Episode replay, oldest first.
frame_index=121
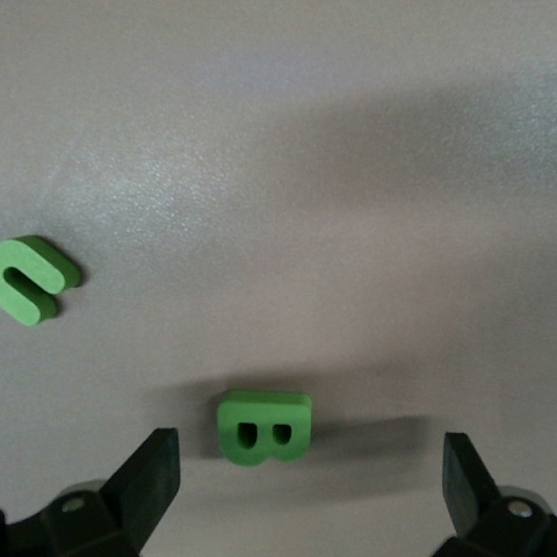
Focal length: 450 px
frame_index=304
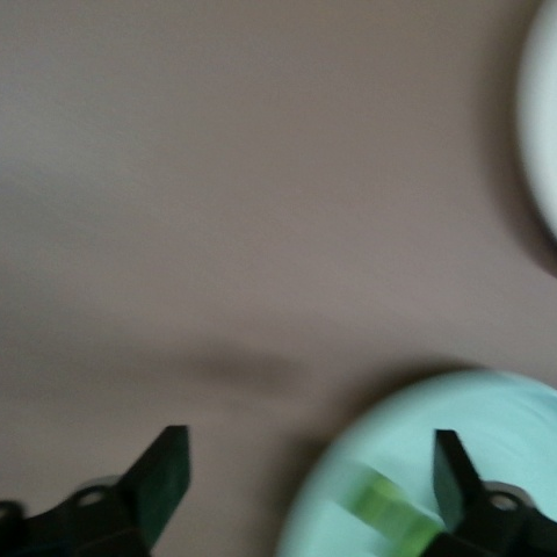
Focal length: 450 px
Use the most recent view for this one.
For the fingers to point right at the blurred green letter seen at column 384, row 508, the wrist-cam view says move down.
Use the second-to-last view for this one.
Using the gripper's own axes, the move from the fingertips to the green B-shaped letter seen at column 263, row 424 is 1.5 cm to the left, 1.7 cm up and 1.6 cm back.
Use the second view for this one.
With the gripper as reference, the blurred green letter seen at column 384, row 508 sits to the right.
